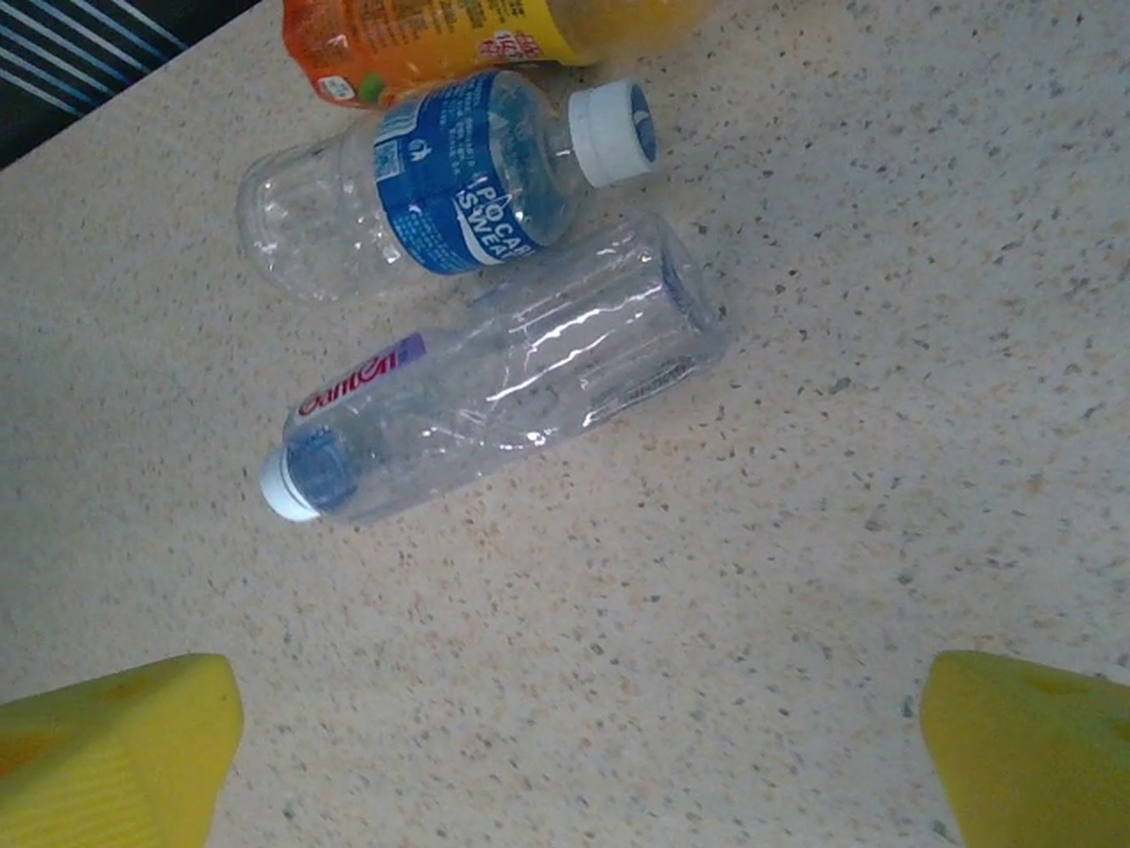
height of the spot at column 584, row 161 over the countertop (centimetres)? 4.1 centimetres.
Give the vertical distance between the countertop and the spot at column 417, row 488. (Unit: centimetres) 3.5 centimetres.
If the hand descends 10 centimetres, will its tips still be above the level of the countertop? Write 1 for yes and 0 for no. 1.
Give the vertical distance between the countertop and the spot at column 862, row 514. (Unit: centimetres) 0.0 centimetres.
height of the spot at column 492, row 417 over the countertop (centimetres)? 3.9 centimetres.
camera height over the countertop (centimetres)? 22.8 centimetres.
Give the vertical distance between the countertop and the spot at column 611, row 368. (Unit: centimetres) 2.7 centimetres.
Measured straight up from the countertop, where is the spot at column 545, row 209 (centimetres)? 3.6 centimetres.
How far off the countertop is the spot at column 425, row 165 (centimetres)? 6.2 centimetres.
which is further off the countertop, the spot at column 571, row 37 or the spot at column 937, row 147 The spot at column 571, row 37.
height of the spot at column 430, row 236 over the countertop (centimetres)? 4.8 centimetres.
